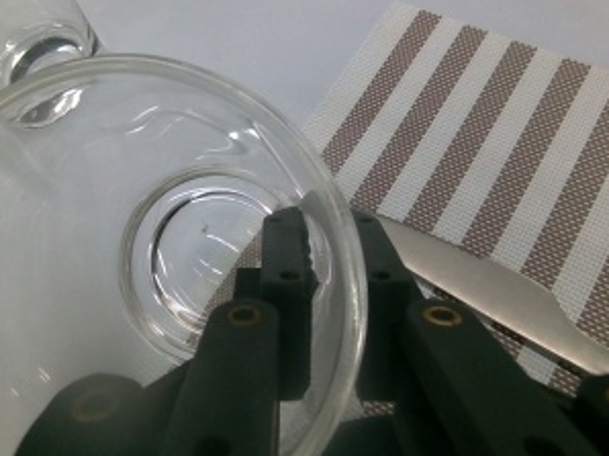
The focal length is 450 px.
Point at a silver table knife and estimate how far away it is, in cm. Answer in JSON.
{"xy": [499, 297], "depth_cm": 15.8}
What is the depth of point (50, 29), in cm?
21.6
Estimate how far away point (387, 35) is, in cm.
21.4
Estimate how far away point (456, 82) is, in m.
0.197
